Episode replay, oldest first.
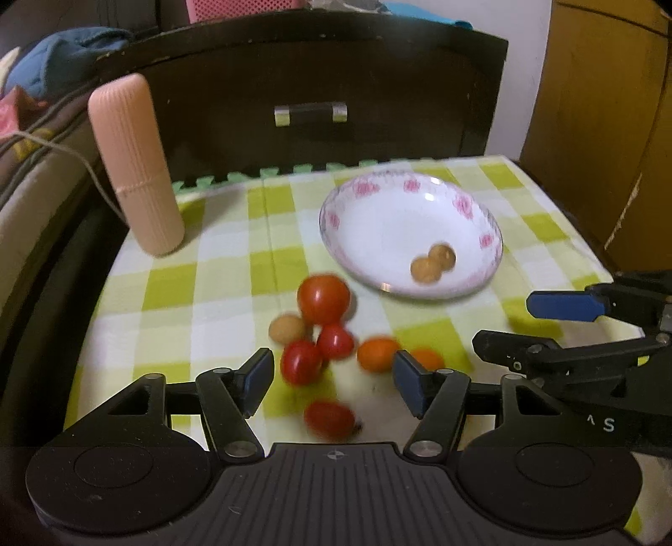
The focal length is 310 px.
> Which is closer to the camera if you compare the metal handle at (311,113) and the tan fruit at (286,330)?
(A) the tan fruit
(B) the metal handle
(A) the tan fruit
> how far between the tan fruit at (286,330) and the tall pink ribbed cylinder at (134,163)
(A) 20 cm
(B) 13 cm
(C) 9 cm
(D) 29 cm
(A) 20 cm
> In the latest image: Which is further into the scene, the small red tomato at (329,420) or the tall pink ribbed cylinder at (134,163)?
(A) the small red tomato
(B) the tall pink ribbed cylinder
(B) the tall pink ribbed cylinder
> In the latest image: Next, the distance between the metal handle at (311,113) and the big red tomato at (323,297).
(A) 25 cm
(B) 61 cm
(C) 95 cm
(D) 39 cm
(A) 25 cm
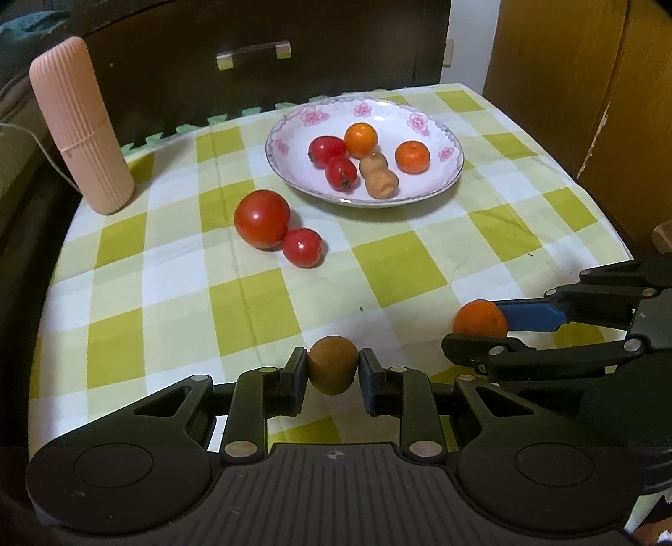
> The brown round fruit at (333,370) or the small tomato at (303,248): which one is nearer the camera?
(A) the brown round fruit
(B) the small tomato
(A) the brown round fruit
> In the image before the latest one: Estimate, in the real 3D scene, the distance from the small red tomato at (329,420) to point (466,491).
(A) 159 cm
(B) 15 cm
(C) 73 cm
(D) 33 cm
(B) 15 cm
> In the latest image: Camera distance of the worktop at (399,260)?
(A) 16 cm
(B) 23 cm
(B) 23 cm
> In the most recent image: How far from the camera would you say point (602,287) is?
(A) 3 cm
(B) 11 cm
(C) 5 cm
(B) 11 cm
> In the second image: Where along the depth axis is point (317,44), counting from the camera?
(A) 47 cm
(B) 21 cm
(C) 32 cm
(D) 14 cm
(C) 32 cm
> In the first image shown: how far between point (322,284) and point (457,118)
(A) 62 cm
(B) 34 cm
(B) 34 cm
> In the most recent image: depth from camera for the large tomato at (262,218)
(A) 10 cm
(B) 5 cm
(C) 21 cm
(C) 21 cm
